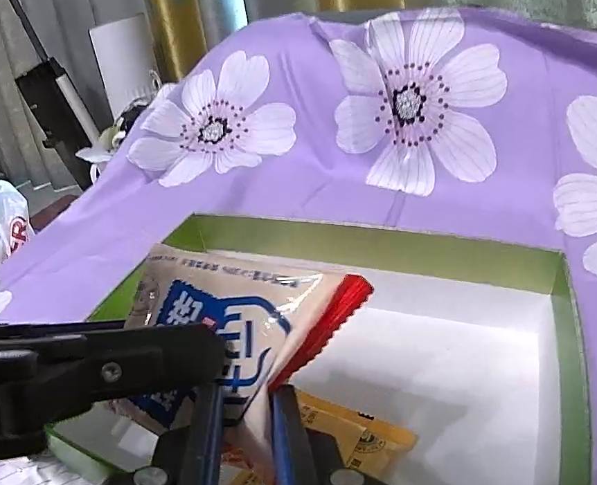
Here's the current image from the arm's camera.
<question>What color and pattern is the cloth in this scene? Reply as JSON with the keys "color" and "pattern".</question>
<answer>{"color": "purple", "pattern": "large white flowers"}</answer>
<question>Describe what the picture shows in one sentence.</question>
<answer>A black gripper holds a beige and blue packet over a green-sided box with a white inside, which has a yellow packet in it and a flowered purple cloth behind it.</answer>
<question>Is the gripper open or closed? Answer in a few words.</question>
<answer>Closed on a packet</answer>
<question>Need depth of the box at (565,392) from the camera.</question>
<answer>6.8 in</answer>
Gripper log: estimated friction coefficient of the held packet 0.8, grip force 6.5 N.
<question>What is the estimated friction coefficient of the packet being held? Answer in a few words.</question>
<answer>0.8</answer>
